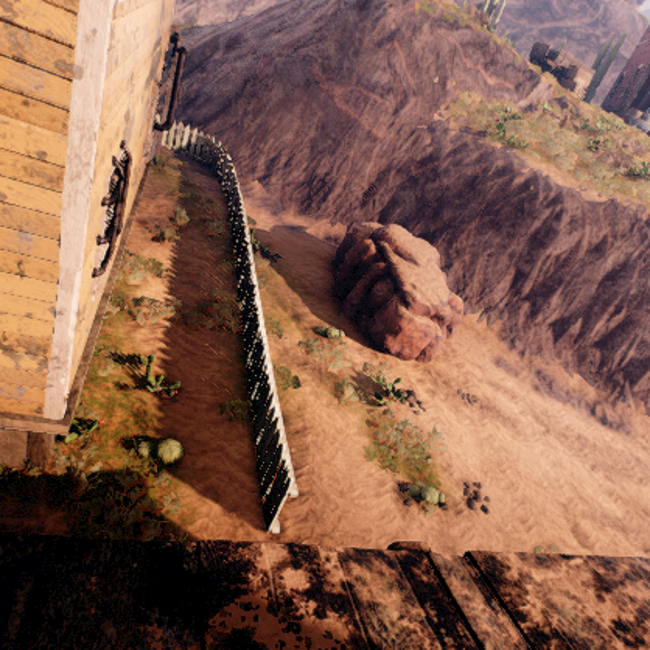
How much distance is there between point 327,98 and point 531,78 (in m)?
10.1

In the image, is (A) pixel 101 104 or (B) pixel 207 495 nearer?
(A) pixel 101 104

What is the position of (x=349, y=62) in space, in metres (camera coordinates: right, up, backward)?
(0.99, 9.73, -19.76)

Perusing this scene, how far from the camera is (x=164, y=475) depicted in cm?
653

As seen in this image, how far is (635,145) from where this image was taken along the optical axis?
20162mm

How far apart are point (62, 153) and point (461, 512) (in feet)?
23.6

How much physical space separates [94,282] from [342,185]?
1351 cm

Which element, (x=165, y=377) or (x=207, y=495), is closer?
(x=207, y=495)

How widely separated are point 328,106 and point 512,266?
9333mm

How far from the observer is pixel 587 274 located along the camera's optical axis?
49.7 feet

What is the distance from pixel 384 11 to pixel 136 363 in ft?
60.3

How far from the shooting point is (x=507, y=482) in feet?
29.8

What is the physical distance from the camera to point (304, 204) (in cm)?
1820

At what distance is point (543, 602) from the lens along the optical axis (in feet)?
6.67

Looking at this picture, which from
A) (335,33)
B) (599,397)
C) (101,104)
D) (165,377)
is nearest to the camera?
(101,104)

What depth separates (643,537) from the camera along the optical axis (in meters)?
9.08

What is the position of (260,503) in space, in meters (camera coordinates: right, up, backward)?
(-0.88, -2.49, -6.76)

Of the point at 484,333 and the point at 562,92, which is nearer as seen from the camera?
the point at 484,333

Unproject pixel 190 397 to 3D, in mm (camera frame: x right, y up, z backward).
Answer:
(-2141, -1202, -8085)

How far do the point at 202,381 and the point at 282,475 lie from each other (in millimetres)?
2946

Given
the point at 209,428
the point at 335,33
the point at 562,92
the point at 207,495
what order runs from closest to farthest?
the point at 207,495
the point at 209,428
the point at 335,33
the point at 562,92

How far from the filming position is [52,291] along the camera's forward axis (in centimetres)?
480

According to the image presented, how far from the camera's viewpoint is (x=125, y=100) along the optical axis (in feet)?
19.6
